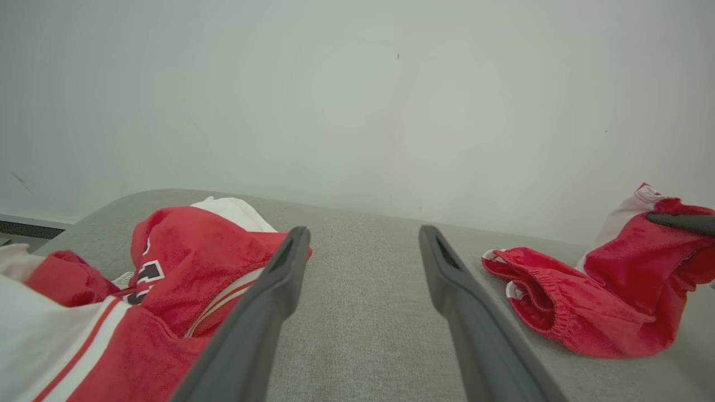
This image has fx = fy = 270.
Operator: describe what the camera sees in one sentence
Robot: Red and white fabric items lie on a grey surface to the left and right of two dark gripper fingers, with a pale wall behind.
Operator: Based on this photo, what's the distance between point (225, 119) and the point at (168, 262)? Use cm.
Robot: 50.3
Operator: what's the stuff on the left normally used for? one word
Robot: Wearing
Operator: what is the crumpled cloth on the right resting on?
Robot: It's resting on the grey surface.
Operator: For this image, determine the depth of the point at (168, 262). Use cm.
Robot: 17.5
